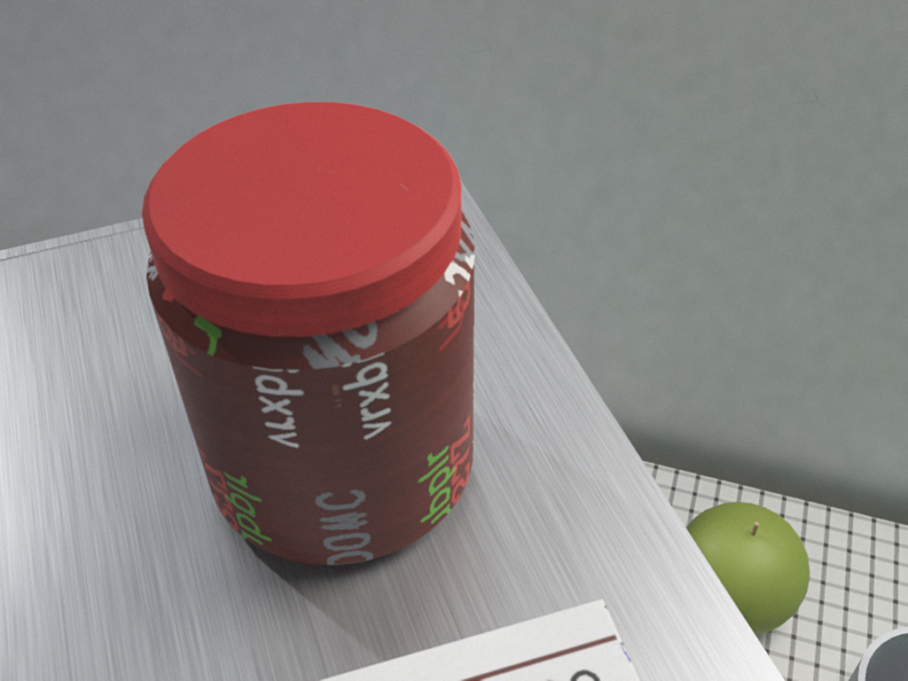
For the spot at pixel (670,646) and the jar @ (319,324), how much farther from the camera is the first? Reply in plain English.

The distance from the camera to the spot at pixel (670,646) minus the distance to the jar @ (319,324) comes out to 4.9 centimeters.

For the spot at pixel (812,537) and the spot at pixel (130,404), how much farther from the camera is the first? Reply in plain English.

The distance from the camera to the spot at pixel (812,537) minus the distance to the spot at pixel (130,404) comes out to 31.8 centimeters.

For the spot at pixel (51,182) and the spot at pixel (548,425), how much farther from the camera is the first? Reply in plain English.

The distance from the camera to the spot at pixel (51,182) minus the distance to the spot at pixel (548,425) comes out to 39.7 centimeters.

